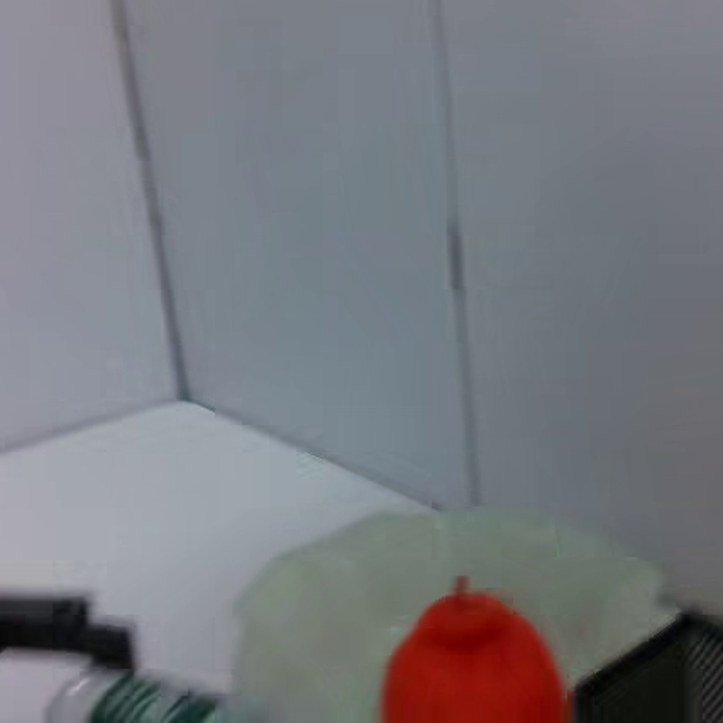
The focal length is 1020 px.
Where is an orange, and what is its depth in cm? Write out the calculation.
Location: (474, 662)
Edges: (397, 650), (547, 650)
Span in pixels = 547 - 397 = 150 px
Actual span ≈ 6.9 cm
Distance = focal length * actual span / span in pixels = 1020 * 6.9 / 150 = 46.9 cm
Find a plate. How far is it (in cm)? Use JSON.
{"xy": [331, 595], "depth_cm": 56.0}
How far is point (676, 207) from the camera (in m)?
0.511
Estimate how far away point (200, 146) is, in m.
0.835
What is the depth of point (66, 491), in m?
0.798
